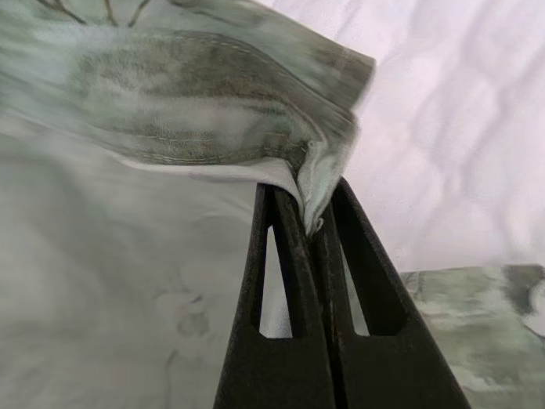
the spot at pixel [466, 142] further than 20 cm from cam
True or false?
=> True
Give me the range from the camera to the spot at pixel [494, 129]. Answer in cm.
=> ~32.7 cm
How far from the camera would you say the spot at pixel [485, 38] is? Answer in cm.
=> ~34.3 cm
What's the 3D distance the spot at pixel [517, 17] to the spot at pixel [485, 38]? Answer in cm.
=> ~2.3 cm
